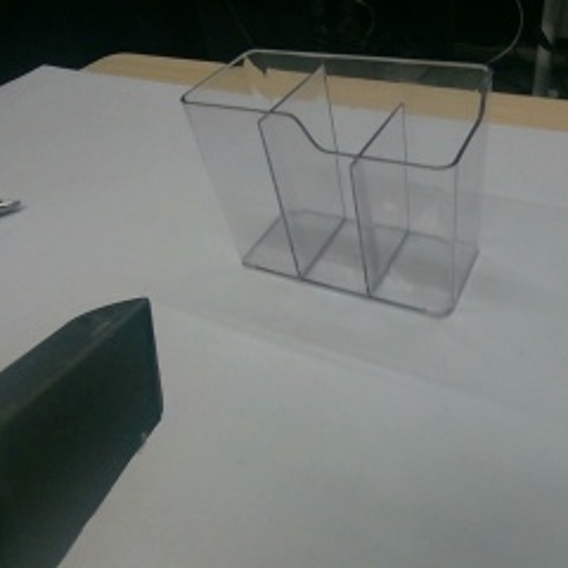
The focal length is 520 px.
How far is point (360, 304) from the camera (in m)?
0.267
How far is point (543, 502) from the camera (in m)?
0.187
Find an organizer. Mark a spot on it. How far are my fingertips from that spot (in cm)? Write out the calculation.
Where the fingertips would meet: at (399, 313), depth ≈ 11.2 cm
Organizer: at (339, 138), depth ≈ 26.9 cm
Ahead = object depth − fingertip depth = 26.9 − 11.2 = 15.7 cm
Right of the fingertips ≈ -1.9 cm
Down from the fingertips ≈ -8.2 cm
Straight-line distance = √(ahead² + right² + down²) = √(15.7² + (-1.9)² + (-8.2)²) = 17.8 cm
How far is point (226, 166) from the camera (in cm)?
24.8
